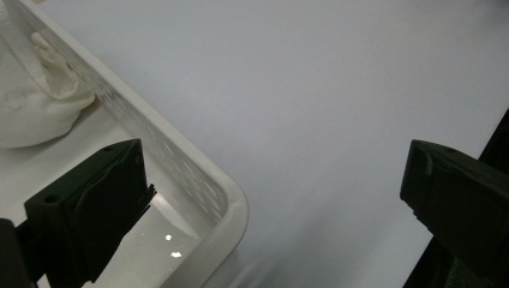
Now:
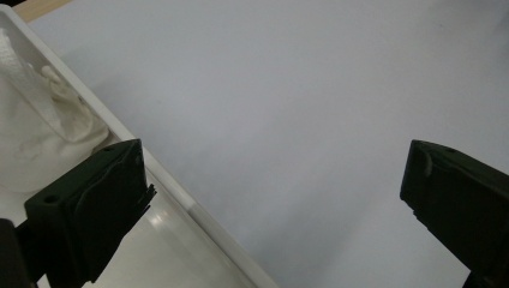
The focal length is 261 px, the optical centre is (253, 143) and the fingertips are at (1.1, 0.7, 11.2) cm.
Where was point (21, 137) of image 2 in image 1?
[5, 86]
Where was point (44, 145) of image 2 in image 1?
[29, 98]
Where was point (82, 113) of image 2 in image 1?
[69, 77]
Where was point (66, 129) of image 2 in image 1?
[52, 86]
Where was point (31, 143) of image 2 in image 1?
[16, 94]
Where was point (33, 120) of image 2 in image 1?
[18, 73]
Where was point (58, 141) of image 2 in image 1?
[43, 96]
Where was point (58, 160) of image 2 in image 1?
[43, 115]
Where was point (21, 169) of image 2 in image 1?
[4, 119]
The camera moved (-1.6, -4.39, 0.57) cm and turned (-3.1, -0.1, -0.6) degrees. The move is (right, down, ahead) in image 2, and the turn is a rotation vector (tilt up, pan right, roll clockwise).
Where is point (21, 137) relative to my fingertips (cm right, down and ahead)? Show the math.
In image 1: (5, 86)
Lens distortion: small
With the camera's turn undone = (5, 86) rotated by (3.1, 0.1, 0.6) degrees = (3, 68)
Disparity in y = 68 − 137 = -69 px
Pixels from centre = 68 − 143 = -75 px
Depth = (focal length × move down − pixels from centre × move ahead) / disparity = (261 × (-4.39) − (-75) × 0.57) / (-69) = (-1145.79 − (-42.75)) / (-69) = -1103.04 / (-69) = 16.0 cm
Right of the camera ≈ -14.4 cm
Down from the camera ≈ -0.4 cm
Offset = (right, down, depth) − fingertips = (-14.4, -0.4, 16.0) − (1.1, 0.7, 11.2) = (-15.5, -1.1, 4.8) cm
Is that point where the fingertips would close? no
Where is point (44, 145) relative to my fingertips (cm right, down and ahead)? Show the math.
In image 1: (29, 98)
Lens distortion: small
With the camera's turn undone = (29, 98) rotated by (3.1, 0.1, 0.6) degrees = (28, 81)
Disparity in y = 81 − 145 = -64 px
Pixels from centre = 81 − 143 = -62 px
Depth = (focal length × move down − pixels from centre × move ahead) / disparity = (261 × (-4.39) − (-62) × 0.57) / (-64) = (-1145.79 − (-35.34)) / (-64) = -1110.45 / (-64) = 17.4 cm
Right of the camera ≈ -14.1 cm
Down from the camera ≈ 0.1 cm
Offset = (right, down, depth) − fingertips = (-14.1, 0.1, 17.4) − (1.1, 0.7, 11.2) = (-15.2, -0.6, 6.2) cm
Is that point where the fingertips would close? no
